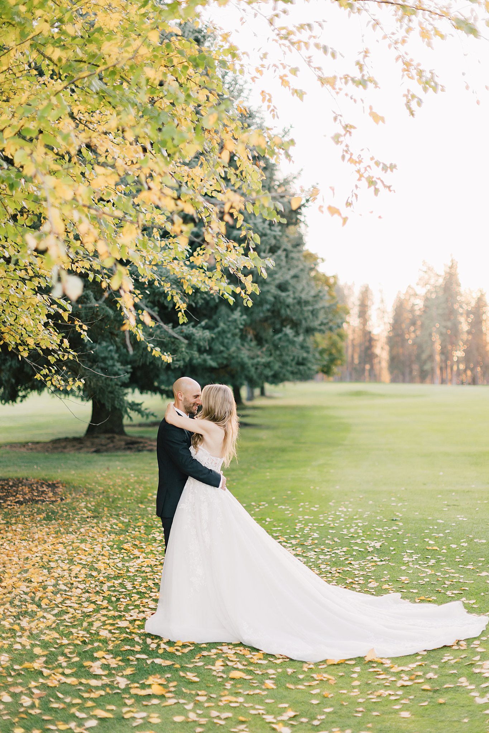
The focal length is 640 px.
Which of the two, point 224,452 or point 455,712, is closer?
point 455,712

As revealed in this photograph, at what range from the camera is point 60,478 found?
15.7 m

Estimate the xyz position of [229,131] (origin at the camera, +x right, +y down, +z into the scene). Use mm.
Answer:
(-139, -2121, 5762)

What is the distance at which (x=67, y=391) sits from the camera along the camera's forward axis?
13273 millimetres

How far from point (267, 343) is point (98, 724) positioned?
883 inches

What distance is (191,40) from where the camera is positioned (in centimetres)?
554

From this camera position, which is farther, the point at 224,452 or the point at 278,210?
the point at 224,452

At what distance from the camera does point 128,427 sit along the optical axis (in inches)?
1168

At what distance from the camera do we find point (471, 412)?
122ft

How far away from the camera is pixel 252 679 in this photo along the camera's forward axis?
5.18m

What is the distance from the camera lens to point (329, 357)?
6159 cm

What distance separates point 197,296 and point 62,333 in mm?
7585

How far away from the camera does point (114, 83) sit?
5.25m

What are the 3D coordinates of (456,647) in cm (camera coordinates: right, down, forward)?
(189, 251, 569)

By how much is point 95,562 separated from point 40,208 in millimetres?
5448

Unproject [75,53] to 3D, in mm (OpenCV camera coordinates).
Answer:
(-1393, -2573, 5254)

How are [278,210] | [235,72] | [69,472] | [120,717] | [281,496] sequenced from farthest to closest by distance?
[69,472] → [281,496] → [235,72] → [278,210] → [120,717]

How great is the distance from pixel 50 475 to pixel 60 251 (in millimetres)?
13982

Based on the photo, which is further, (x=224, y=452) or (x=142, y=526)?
(x=142, y=526)

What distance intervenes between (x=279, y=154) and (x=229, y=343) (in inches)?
655

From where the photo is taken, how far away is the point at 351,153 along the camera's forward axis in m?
5.88

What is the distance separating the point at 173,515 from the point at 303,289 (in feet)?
71.8

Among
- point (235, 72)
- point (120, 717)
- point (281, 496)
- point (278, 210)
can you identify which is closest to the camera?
point (120, 717)
